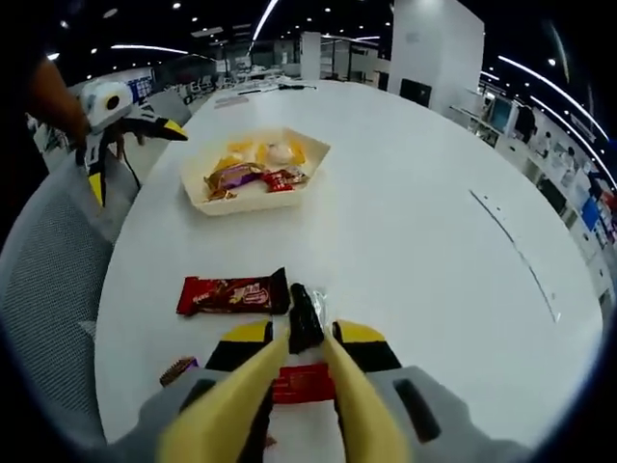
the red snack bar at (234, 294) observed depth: 15 centimetres
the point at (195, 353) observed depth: 12 centimetres
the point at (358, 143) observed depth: 36 centimetres
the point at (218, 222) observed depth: 22 centimetres
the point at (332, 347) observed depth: 8 centimetres
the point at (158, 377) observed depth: 10 centimetres
